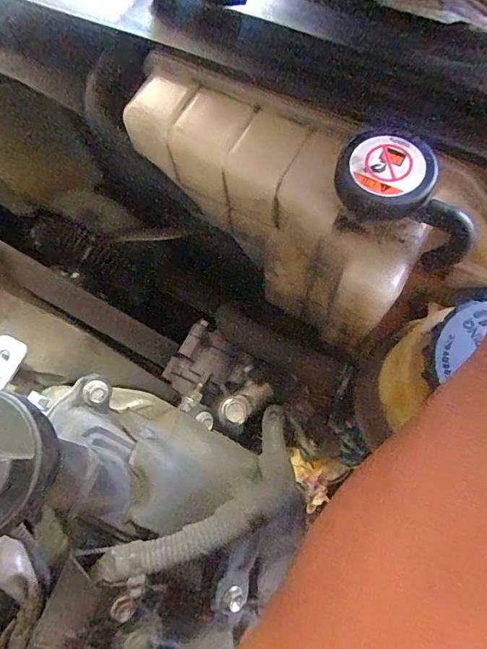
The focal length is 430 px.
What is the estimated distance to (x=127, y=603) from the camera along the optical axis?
9.19 inches

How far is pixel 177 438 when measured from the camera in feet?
0.89

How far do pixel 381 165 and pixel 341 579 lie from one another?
185 mm

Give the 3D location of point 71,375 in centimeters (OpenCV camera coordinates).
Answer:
(-11.9, 3.5, 29.8)

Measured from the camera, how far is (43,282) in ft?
1.72

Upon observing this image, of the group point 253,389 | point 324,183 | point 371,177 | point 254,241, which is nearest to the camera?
point 371,177

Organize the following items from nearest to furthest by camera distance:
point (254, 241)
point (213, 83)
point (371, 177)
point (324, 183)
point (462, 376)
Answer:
point (462, 376)
point (371, 177)
point (324, 183)
point (213, 83)
point (254, 241)

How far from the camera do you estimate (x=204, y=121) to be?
0.877ft

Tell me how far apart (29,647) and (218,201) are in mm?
278

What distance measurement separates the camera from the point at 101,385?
267 millimetres

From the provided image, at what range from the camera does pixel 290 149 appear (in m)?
0.26

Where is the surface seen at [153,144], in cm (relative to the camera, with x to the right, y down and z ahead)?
(-5.9, -11.7, 28.0)

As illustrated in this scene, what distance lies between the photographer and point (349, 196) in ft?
0.72

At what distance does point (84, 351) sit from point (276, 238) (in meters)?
0.16

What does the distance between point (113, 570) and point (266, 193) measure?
219 mm

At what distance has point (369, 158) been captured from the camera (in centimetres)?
21.7

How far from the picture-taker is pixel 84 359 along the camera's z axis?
302 millimetres

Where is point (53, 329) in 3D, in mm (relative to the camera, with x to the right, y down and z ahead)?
(-132, 3, 298)

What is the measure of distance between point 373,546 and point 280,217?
18.8cm

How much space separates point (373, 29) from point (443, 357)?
0.26 meters

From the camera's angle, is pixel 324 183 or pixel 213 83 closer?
pixel 324 183

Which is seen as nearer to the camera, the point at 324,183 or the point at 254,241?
the point at 324,183

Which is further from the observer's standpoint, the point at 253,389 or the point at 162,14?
the point at 253,389
